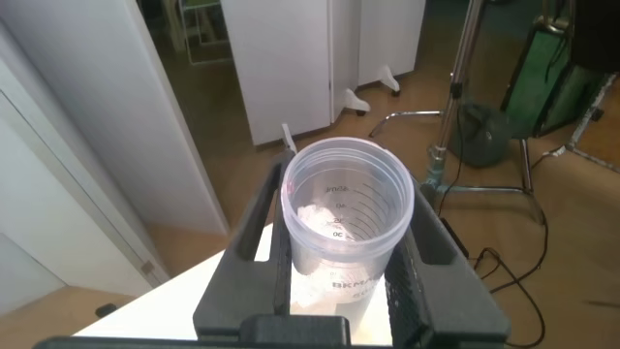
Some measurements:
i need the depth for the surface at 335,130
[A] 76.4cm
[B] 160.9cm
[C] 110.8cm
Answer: B
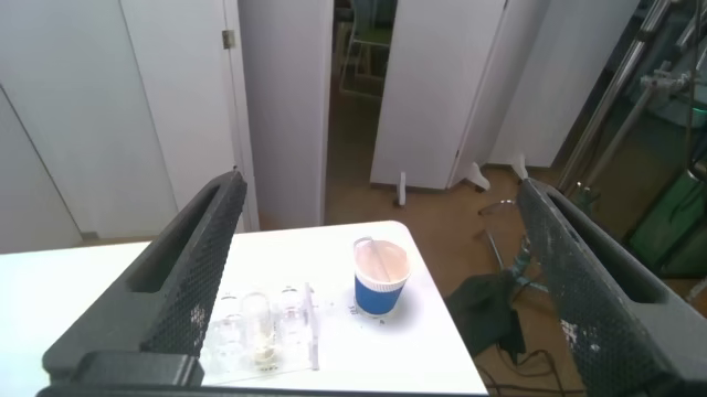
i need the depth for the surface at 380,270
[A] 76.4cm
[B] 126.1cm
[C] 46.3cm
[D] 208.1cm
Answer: C
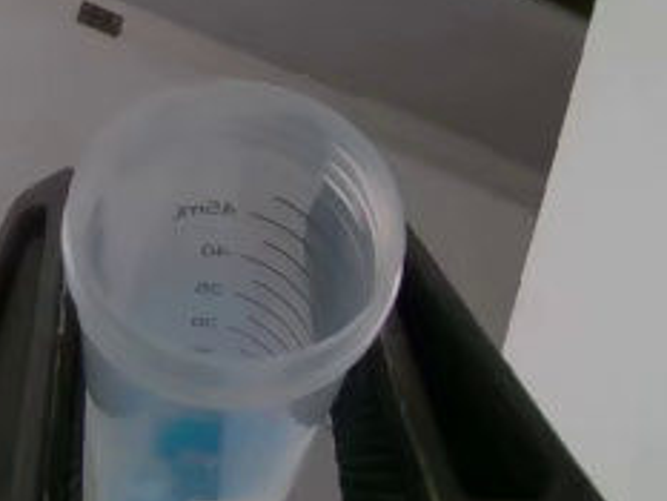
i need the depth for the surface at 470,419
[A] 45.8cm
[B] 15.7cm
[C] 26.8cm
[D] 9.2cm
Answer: D
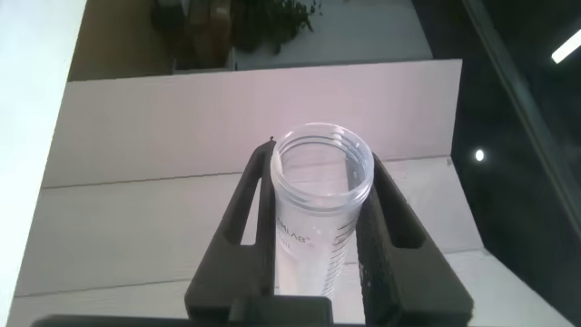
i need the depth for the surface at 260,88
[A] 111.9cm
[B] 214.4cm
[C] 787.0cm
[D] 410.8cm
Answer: A
